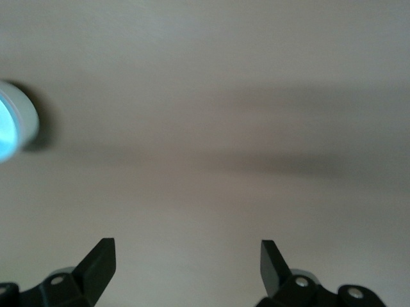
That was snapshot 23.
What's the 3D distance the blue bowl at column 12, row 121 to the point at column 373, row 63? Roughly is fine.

50 centimeters

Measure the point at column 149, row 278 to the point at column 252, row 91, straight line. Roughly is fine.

43 centimeters

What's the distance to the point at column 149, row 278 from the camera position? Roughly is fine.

52 centimeters

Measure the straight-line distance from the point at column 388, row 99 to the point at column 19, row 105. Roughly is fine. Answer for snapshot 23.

52 centimeters

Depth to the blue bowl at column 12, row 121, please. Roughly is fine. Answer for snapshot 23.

35 centimeters

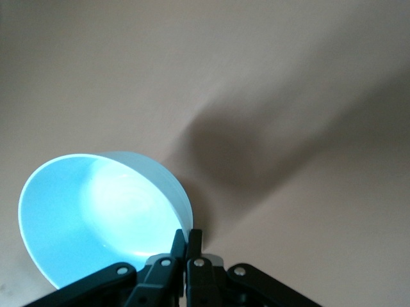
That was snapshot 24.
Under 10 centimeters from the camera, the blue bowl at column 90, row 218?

No

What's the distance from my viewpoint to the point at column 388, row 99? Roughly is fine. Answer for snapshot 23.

34 centimeters

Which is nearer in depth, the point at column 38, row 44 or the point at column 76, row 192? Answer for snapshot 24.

The point at column 76, row 192

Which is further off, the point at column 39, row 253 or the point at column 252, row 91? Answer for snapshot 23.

The point at column 39, row 253

